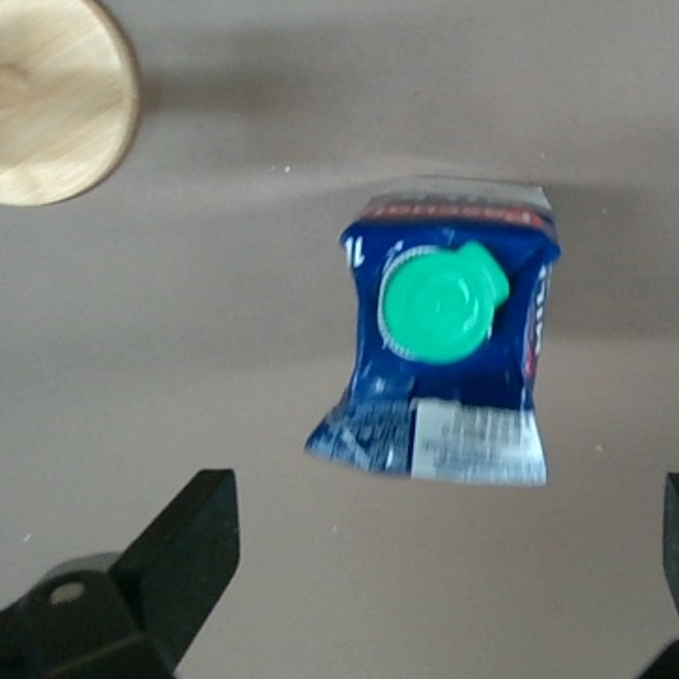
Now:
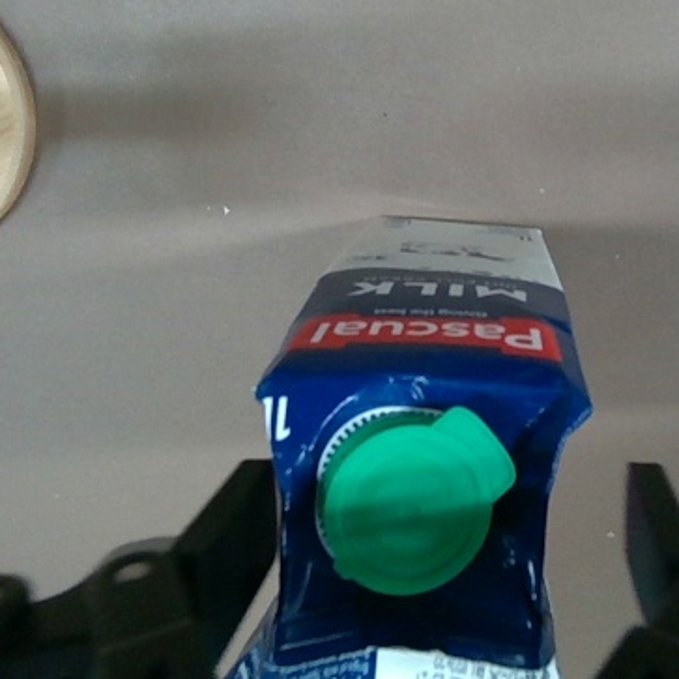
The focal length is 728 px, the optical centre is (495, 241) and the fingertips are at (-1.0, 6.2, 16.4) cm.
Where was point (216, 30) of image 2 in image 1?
[283, 25]
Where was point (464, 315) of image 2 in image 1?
[477, 206]
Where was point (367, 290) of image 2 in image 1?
[408, 197]
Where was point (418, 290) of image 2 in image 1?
[444, 198]
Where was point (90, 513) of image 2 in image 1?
[173, 420]
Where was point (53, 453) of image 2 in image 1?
[143, 368]
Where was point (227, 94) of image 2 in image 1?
[291, 75]
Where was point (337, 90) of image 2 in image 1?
[378, 73]
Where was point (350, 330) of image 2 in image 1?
[400, 210]
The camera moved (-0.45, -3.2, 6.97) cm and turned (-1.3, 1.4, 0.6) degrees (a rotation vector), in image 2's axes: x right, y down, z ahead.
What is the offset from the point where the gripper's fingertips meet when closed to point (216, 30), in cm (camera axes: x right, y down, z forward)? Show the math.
Same point in image 1: (283, 25)
Lens distortion: small
Corrected for the turn = (283, 25) rotated by (1.3, -1.4, -0.6) degrees = (260, 8)
Disparity in x = 260 − 216 = 44 px
Pixels from centre = 260 − 495 = -235 px
Depth = (focal length × move right − pixels from centre × move ahead) ÷ disparity = (728 × (-0.45) − (-235) × 6.97) ÷ 44 = (-327.6 − (-1637.95)) ÷ 44 = 1310.35 ÷ 44 = 29.8 cm
Right of the camera ≈ -11.6 cm
Down from the camera ≈ -8.7 cm
Offset = (right, down, depth) − fingertips = (-11.6, -8.7, 29.8) − (-1.0, 6.2, 16.4) = (-10.6, -14.9, 13.4) cm
If I closed now, would that point be between the fingertips? no
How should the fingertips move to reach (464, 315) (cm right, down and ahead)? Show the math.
Same point in image 1: (477, 206)
Lens distortion: small
Corrected for the turn = (477, 206) rotated by (1.3, -1.4, -0.6) degrees = (459, 190)
Disparity in y = 190 − 315 = -125 px
Pixels from centre = 190 − 241 = -51 px
Depth = (focal length × move down − pixels from centre × move ahead) ÷ disparity = (728 × (-3.2) − (-51) × 6.97) ÷ (-125) = (-2329.6 − (-355.47)) ÷ (-125) = -1974.13 ÷ (-125) = 15.8 cm
Right of the camera = (x − centre x) × depth ÷ focal length = (464 − 495) × 15.8 ÷ 728 = -0.7 cm
Down from the camera = (y − centre y) × depth ÷ focal length = (315 − 241) × 15.8 ÷ 728 = 1.6 cm
Offset = (right, down, depth) − fingertips = (-0.7, 1.6, 15.8) − (-1.0, 6.2, 16.4) = (0.3, -4.6, -0.6) cm
If I closed now, would that point be between the fingertips? no
